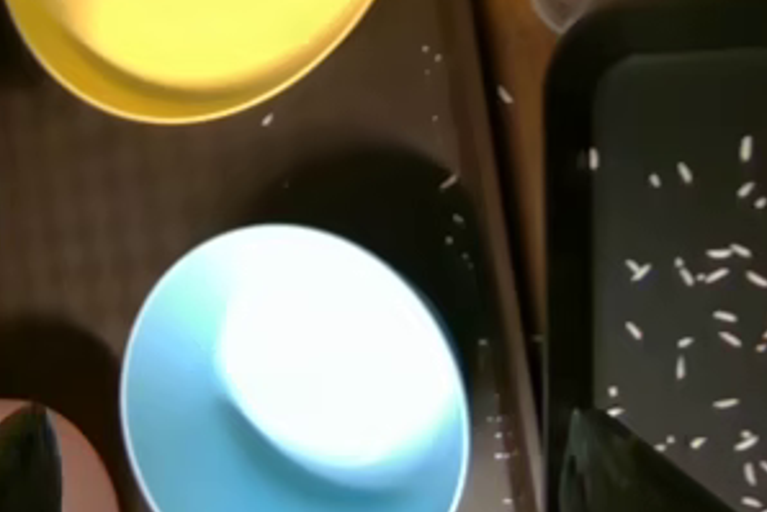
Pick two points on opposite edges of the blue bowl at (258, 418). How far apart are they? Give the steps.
True span ≈ 11.6 cm
Edge pixels: (122, 418), (467, 418)
Apparent span = 467 - 122 = 345 px
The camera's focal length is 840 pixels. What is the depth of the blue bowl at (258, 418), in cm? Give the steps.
Depth = focal length × true span / apparent span = 840 × 11.6 / 345 = 28.2 cm
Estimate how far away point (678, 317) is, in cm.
25.8
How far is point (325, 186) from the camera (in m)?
0.30
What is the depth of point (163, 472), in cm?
28.3
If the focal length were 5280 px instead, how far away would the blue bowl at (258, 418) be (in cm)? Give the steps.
Depth = focal length × true span / apparent span = 5280 × 11.6 / 345 = 177.5 cm
